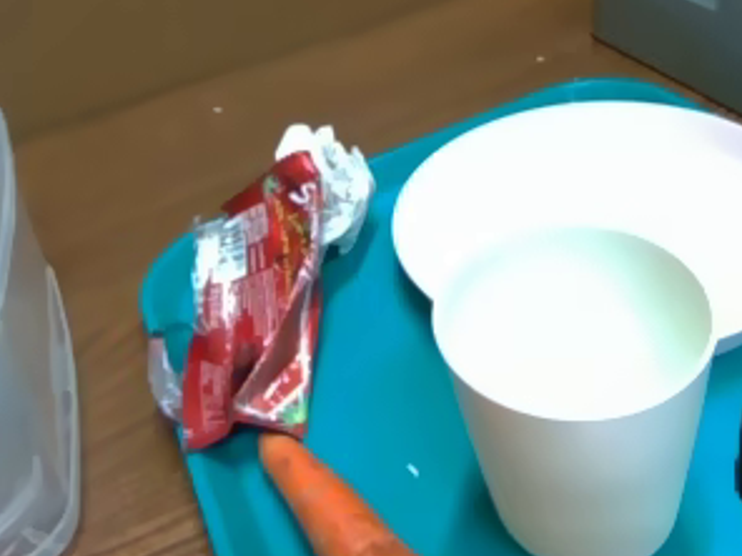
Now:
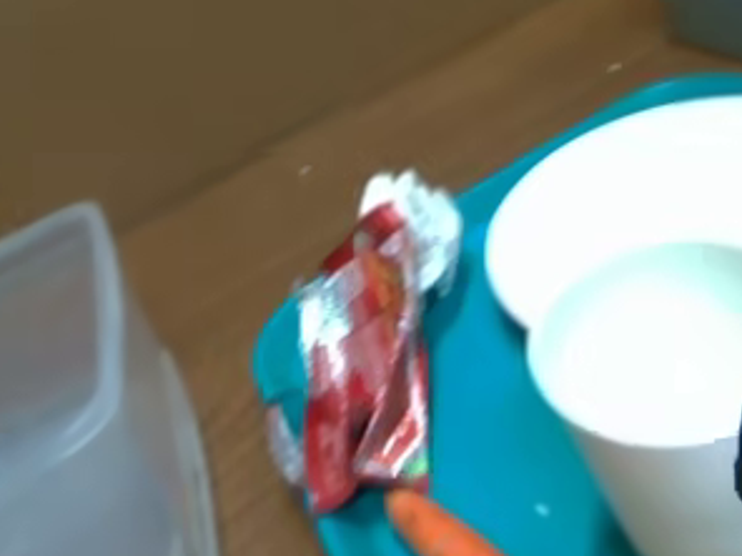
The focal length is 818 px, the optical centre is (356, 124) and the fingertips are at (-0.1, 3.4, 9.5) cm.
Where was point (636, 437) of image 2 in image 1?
[528, 408]
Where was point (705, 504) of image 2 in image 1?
[587, 480]
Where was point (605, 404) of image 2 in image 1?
[501, 373]
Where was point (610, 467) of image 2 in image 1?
[494, 435]
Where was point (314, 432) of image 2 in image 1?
[196, 368]
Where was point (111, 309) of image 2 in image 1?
[4, 216]
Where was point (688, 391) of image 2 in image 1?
[580, 373]
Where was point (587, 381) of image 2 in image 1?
[484, 350]
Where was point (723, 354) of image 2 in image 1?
[614, 343]
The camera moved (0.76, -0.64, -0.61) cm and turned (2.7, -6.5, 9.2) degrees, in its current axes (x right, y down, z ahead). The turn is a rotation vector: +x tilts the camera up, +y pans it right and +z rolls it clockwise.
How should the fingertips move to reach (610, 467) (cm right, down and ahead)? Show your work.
In image 1: (494, 435)
Lens distortion: small
Without the rotation = (494, 435) rotated by (-2.7, 6.5, -9.2) degrees = (649, 455)
Parallax in x = 649 − 610 = 39 px
Pixels from centre = 649 − 356 = 293 px
Depth = (focal length × move right − pixels from centre × move ahead) ÷ parallax = (818 × 0.76 − 293 × (-0.61)) ÷ 39 = (621.68 − (-178.73)) ÷ 39 = 800.41 ÷ 39 = 20.5 cm
Right of the camera = (x − centre x) × depth ÷ focal length = (610 − 356) × 20.5 ÷ 818 = 6.4 cm
Down from the camera = (y − centre y) × depth ÷ focal length = (467 − 124) × 20.5 ÷ 818 = 8.6 cm
From the fingertips = (right, down, depth) − fingertips = (6.4, 8.6, 20.5) − (-0.1, 3.4, 9.5) = (6.5, 5.2, 11.0) cm
Between the fingers? no
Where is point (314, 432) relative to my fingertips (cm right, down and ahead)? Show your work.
In image 1: (196, 368)
Lens distortion: small, but the point shifts too little to triangulate reliably
Depth ≈ 33.6 cm
Right of the camera = (x − centre x) × depth ÷ focal length = (314 − 356) × 33.6 ÷ 818 = -1.7 cm
Down from the camera = (y − centre y) × depth ÷ focal length = (432 − 124) × 33.6 ÷ 818 = 12.7 cm
From the fingertips = (right, down, depth) − fingertips = (-1.7, 12.7, 33.6) − (-0.1, 3.4, 9.5) = (-1.6, 9.3, 24.1) cm
Between the fingers? no
